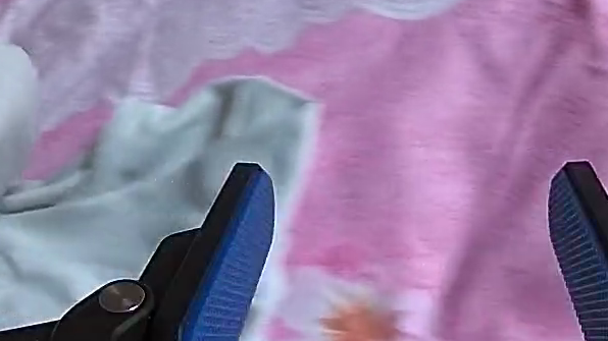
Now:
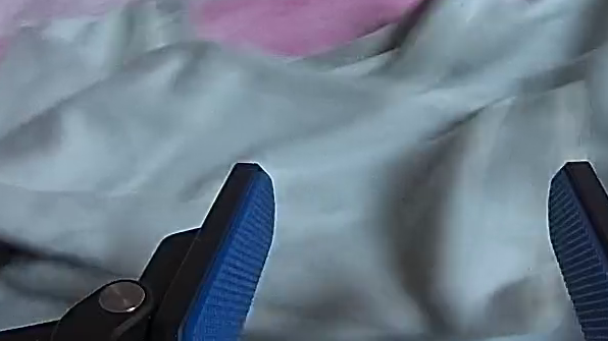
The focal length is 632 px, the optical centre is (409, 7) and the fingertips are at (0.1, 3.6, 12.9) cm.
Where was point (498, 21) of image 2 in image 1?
[148, 135]
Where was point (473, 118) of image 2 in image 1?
[140, 208]
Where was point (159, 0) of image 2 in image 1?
out of view
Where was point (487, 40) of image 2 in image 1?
[143, 150]
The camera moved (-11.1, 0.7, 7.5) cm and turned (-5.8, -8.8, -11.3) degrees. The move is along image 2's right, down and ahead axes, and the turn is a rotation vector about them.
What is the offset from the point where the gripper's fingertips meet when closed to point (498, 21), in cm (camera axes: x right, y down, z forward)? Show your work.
Same point in image 1: (148, 135)
Lens distortion: too large to triangulate
Depth by eye ≈ 20.6 cm
Right of the camera = (x - centre x) × depth / focal length = (498 - 409) × 20.6 / 632 = 2.9 cm
Down from the camera = (y - centre y) × depth / focal length = (21 - 7) × 20.6 / 632 = 0.5 cm
Offset = (right, down, depth) - fingertips = (2.9, 0.5, 20.6) - (0.1, 3.6, 12.9) = (2.8, -3.1, 7.7) cm
If I closed now, would that point be between the fingertips? no
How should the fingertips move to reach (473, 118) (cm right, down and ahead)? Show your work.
Same point in image 1: (140, 208)
Lens distortion: too large to triangulate
Depth by eye ≈ 19.5 cm
Right of the camera = (x - centre x) × depth / focal length = (473 - 409) × 19.5 / 632 = 2.0 cm
Down from the camera = (y - centre y) × depth / focal length = (118 - 7) × 19.5 / 632 = 3.4 cm
Offset = (right, down, depth) - fingertips = (2.0, 3.4, 19.5) - (0.1, 3.6, 12.9) = (1.9, -0.2, 6.6) cm
If I closed now, would that point be between the fingertips? no
